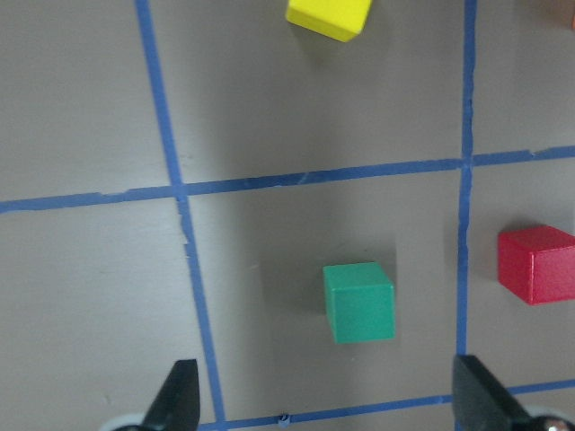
depth of the red block
=> 33 centimeters.
I'm trying to aim at the red block — tell me the sideways and up/down shift.
=> 18 centimeters right, 0 centimeters up.
